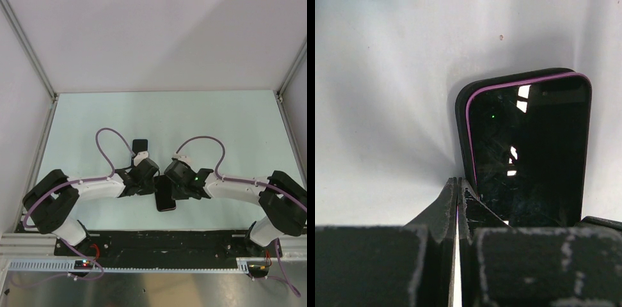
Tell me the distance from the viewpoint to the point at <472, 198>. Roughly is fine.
Approx. 11 cm.
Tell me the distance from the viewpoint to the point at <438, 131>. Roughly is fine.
Approx. 14 cm.
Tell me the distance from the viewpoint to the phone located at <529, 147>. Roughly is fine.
Approx. 15 cm.
